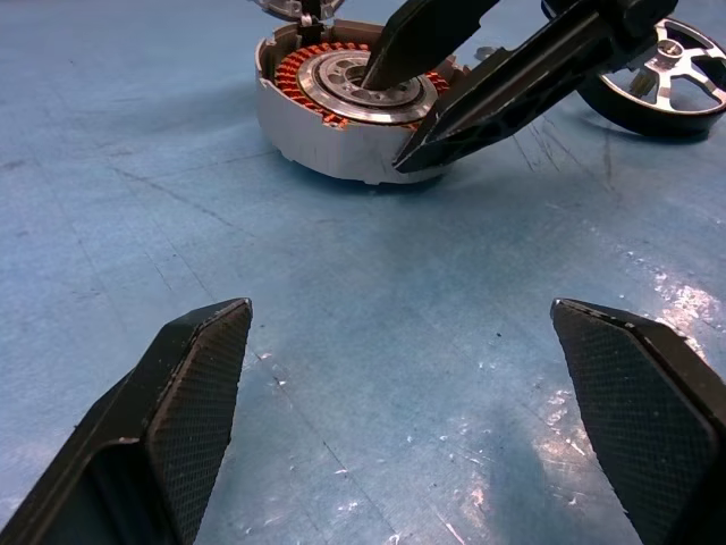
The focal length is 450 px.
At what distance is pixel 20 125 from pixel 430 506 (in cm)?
24.6

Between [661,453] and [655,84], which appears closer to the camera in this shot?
[661,453]

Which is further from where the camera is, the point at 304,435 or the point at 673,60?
the point at 673,60

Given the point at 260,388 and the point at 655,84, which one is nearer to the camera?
the point at 260,388

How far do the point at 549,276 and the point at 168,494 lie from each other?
12.9cm

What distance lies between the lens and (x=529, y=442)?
0.107 meters

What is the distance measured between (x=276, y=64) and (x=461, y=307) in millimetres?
131

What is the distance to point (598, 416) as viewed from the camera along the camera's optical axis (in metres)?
0.087

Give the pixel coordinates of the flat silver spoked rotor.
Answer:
(668, 80)

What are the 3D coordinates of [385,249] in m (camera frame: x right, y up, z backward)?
(0.007, 0.009, -0.156)

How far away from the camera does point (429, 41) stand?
16.8 cm

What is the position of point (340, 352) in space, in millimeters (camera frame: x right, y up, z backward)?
(-6, -21, -124)

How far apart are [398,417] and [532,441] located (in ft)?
0.107

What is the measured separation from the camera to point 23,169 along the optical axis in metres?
0.184

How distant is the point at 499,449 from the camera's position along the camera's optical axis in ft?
0.346

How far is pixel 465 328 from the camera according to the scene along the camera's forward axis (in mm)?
131

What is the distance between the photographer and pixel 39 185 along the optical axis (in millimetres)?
177

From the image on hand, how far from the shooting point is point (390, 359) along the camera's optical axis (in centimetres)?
12.3
